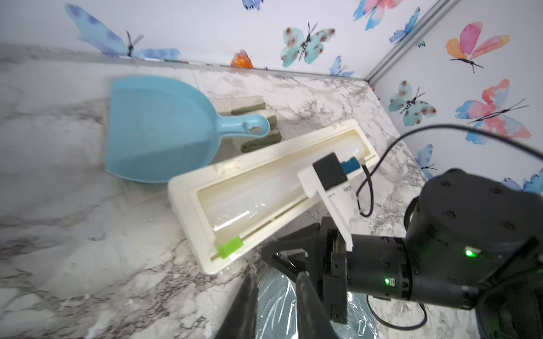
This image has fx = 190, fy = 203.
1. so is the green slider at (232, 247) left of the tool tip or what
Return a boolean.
true
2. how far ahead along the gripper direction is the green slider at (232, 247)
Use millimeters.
72 millimeters
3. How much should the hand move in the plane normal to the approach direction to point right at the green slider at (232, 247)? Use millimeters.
left: 41 millimeters, down: 55 millimeters
